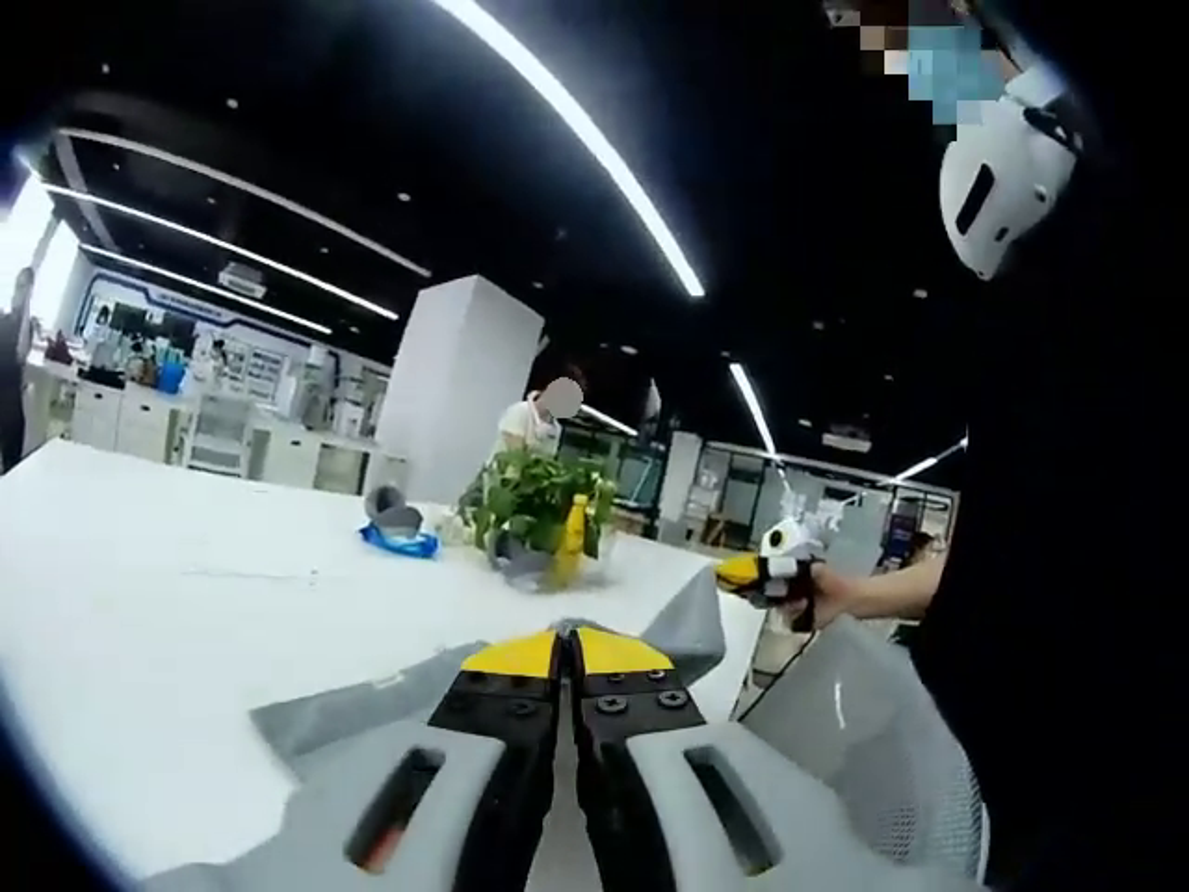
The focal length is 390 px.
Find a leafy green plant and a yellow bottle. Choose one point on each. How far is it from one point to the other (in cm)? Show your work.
Leafy green plant: at (522, 493), depth ≈ 87.9 cm
Yellow bottle: at (567, 556), depth ≈ 84.7 cm
Difference across the image ≈ 17.1 cm
Depth difference = 87.9 - 84.7 = 3.2 cm
Straight-line distance = √(difference across the image² + depth difference²) = √(17.1² + 3.2²) = 17.4 cm
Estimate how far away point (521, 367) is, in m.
4.081
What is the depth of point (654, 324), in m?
3.958
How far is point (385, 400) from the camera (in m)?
3.791
